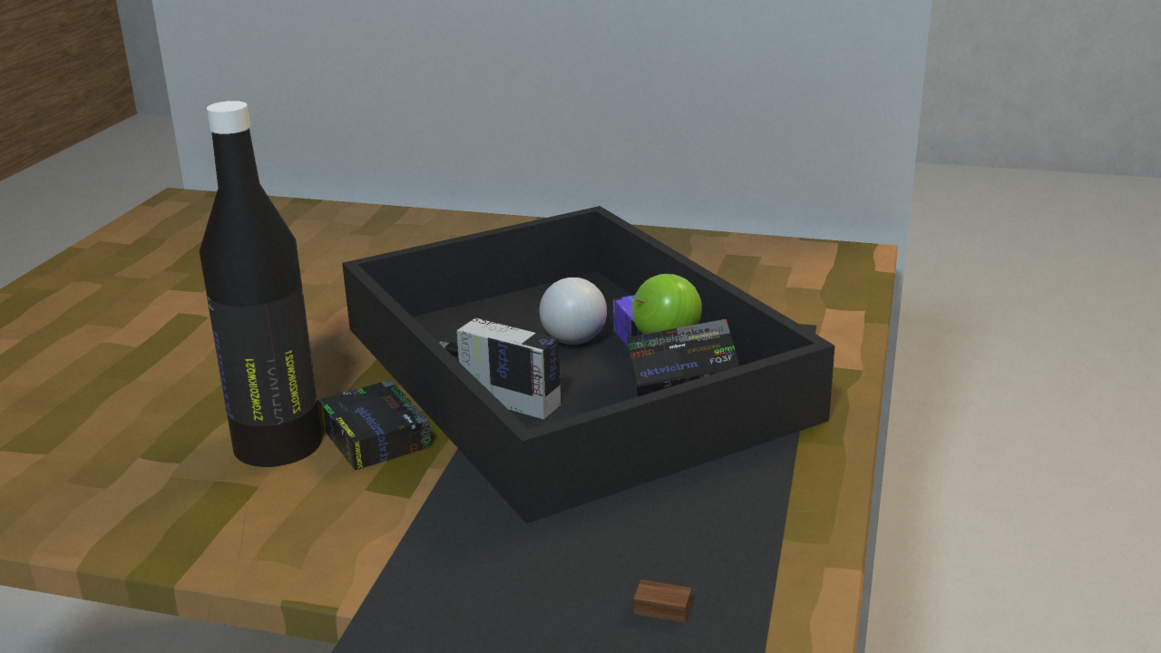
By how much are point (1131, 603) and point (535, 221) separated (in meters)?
1.346

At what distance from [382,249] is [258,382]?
481mm

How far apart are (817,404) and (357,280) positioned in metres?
0.459

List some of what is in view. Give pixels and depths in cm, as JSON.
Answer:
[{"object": "bottle", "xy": [257, 307], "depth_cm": 97.6}]

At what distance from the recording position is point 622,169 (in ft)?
5.100

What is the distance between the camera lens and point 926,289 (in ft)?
10.501

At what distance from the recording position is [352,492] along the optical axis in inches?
39.54

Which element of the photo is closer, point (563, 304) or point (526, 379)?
point (526, 379)

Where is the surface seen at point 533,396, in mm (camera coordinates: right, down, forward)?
(-41, 62, 1090)

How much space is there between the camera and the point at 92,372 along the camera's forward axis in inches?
47.30

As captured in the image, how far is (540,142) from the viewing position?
61.75 inches

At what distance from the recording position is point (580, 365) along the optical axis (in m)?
1.187

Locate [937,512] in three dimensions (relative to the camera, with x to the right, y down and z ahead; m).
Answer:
(0.668, 0.349, 2.309)

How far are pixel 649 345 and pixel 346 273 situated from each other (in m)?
0.344

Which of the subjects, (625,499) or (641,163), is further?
(641,163)

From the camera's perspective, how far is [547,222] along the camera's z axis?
4.362ft

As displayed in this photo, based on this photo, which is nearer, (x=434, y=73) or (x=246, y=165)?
(x=246, y=165)

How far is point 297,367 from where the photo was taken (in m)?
1.019
